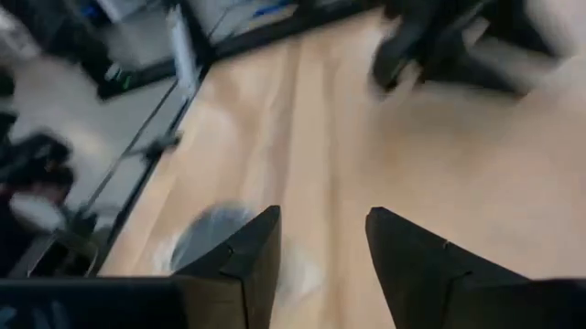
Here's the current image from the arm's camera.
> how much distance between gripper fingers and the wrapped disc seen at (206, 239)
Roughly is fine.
About 7 inches from the wrapped disc seen at (206, 239).
